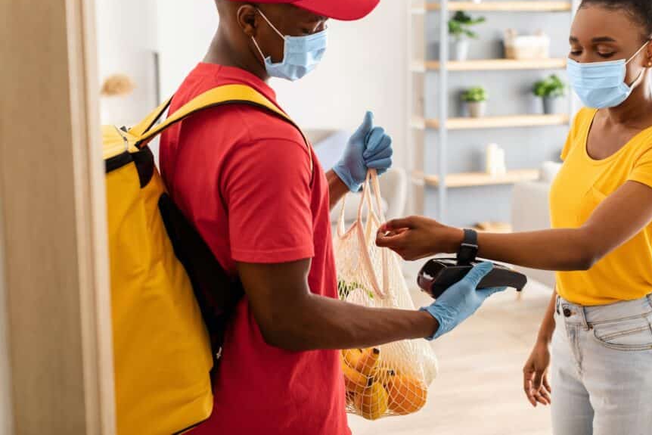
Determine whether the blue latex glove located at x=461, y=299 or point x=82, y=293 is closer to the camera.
Point x=82, y=293.

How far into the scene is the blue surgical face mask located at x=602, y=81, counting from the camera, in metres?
2.14 m.

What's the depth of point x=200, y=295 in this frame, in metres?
1.71 m.

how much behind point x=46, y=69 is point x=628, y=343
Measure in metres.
0.71 m.

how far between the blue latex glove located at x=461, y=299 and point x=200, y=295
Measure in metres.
0.44 m.

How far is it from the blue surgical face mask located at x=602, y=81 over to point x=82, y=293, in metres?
1.05 m.

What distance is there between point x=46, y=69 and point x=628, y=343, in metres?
1.09 m.

